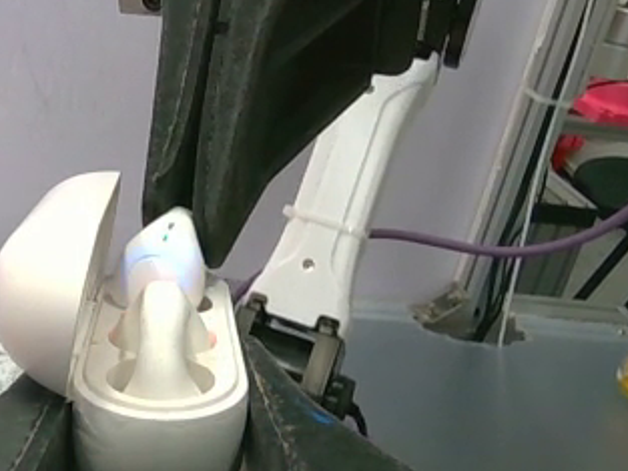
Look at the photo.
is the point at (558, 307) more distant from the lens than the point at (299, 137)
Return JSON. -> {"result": true}
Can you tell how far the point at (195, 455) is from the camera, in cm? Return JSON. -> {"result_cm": 10.0}
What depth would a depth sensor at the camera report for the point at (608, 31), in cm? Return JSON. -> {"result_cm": 72.7}
